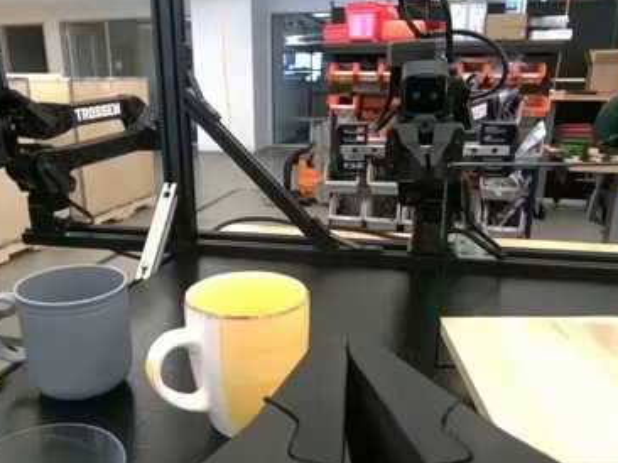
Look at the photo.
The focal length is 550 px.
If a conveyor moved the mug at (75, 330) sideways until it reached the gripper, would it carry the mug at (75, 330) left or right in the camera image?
right
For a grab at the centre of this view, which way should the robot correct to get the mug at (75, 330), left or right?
left
